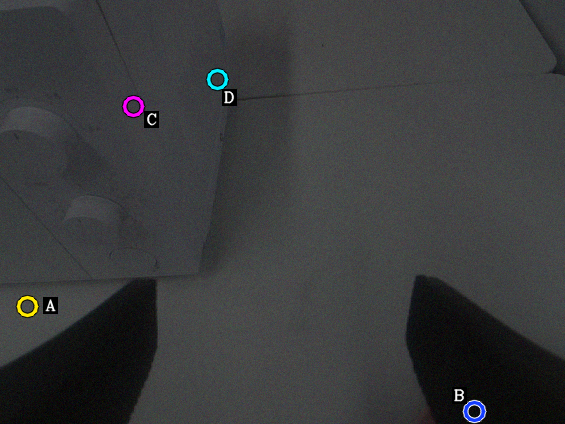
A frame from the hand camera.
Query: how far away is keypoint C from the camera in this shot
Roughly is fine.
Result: Approx. 0.25 meters
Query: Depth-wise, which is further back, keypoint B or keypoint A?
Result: Keypoint A
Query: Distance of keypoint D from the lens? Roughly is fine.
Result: Approx. 0.47 meters
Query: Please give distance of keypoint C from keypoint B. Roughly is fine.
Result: Approx. 0.23 meters
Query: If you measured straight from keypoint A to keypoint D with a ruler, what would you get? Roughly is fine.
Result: Approx. 0.28 meters
